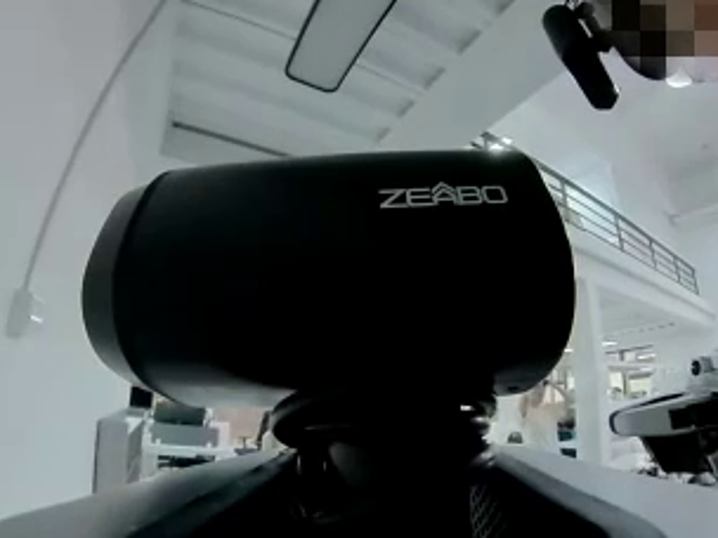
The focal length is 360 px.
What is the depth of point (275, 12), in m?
1.100
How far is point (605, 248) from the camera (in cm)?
316.5
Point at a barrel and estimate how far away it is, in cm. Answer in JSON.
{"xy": [327, 272], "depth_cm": 9.0}
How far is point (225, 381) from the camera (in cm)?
9.6
